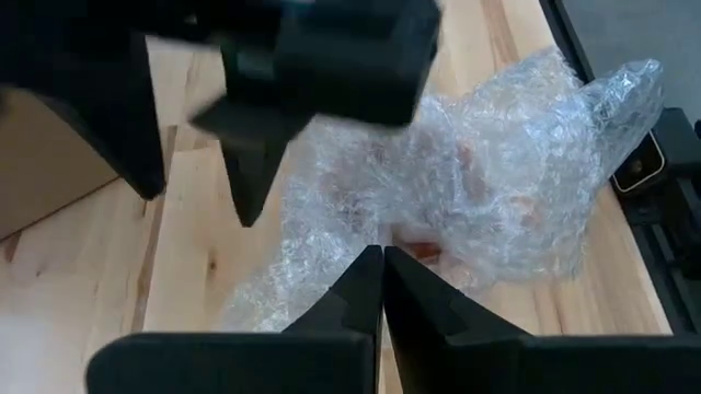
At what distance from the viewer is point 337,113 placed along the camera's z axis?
0.088 meters

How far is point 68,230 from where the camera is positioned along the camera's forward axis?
30.4cm

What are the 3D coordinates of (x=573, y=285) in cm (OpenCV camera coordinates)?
(15.2, 5.9, 24.3)

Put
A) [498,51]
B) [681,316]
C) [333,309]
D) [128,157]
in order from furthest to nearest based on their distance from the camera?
[498,51] > [681,316] > [128,157] > [333,309]

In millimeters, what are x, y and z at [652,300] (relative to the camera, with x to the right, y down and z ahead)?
(199, 67, 234)

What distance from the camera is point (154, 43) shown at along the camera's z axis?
38.8 centimetres

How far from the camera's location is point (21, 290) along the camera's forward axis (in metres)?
0.287

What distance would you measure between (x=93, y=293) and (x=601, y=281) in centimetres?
38.0

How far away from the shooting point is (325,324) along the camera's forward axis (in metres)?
0.060

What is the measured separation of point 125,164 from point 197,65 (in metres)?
0.253

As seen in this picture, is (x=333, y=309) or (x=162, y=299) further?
(x=162, y=299)

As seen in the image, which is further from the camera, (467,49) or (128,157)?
(467,49)

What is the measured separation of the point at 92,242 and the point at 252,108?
0.277 m

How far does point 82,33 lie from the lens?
128 mm

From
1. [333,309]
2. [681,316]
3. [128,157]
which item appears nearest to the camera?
[333,309]

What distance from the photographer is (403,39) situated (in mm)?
78

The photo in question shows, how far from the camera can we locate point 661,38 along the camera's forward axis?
12.52 inches

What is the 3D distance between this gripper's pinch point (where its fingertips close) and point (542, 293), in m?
0.186

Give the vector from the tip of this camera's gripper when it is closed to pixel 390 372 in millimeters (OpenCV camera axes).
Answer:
(15, 96, 126)

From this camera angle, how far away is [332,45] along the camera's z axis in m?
0.079

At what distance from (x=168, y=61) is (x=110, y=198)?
0.159 m

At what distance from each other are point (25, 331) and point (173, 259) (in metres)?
0.123

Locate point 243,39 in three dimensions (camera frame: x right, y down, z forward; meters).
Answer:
(-0.032, -0.047, 0.103)

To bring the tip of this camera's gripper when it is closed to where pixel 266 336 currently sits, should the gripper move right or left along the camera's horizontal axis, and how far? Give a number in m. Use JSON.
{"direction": "left", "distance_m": 0.019}

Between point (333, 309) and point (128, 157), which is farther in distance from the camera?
point (128, 157)

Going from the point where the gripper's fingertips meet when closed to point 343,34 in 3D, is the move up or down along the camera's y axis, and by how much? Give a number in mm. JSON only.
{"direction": "up", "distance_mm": 56}

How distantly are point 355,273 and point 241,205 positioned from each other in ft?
0.307
